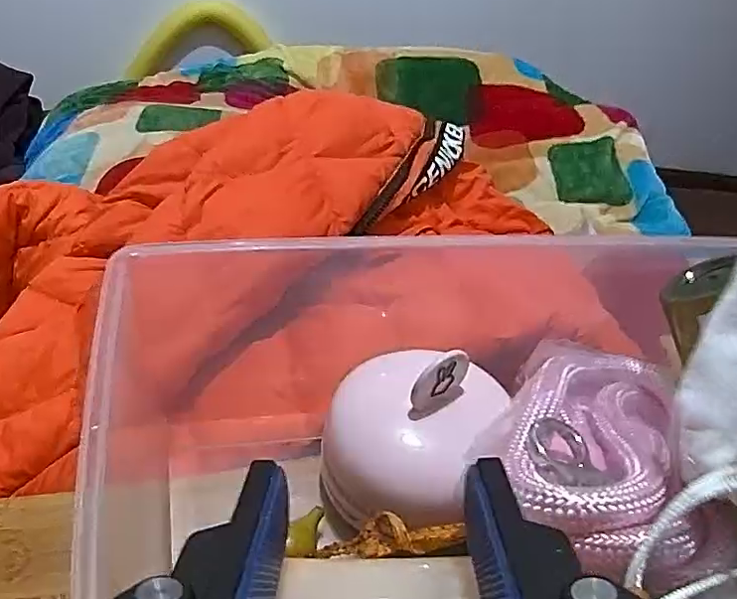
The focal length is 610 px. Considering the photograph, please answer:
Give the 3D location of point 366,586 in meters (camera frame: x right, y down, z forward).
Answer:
(-0.001, 0.057, 0.112)

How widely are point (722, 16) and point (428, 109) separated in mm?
1676

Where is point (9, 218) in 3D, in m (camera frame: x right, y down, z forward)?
(-0.211, -0.050, 0.313)

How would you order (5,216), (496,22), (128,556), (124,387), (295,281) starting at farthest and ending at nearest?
(496,22) > (5,216) > (295,281) > (124,387) > (128,556)

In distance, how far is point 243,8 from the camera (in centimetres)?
149.7

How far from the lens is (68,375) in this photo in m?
0.237

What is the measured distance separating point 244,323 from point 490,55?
2.847ft

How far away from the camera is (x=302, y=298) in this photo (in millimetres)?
178

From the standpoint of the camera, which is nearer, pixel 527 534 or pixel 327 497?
pixel 527 534

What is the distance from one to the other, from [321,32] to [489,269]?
1.603 metres

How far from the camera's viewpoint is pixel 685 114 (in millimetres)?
2021

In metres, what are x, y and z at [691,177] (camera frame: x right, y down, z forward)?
(1.302, -0.505, 2.190)

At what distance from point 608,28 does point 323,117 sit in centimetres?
181.0

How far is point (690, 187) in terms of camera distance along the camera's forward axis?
221.1 cm

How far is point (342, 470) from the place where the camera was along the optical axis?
0.167 meters

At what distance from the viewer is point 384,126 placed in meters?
0.360

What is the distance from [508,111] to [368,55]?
0.888 feet

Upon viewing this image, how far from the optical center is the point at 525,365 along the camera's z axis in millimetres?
212

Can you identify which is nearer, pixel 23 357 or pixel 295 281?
pixel 295 281

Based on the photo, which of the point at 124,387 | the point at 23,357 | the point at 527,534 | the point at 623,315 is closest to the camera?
the point at 527,534

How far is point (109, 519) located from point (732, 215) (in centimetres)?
249.8

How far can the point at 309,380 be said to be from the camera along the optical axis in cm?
19.6

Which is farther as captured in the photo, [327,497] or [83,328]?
[83,328]
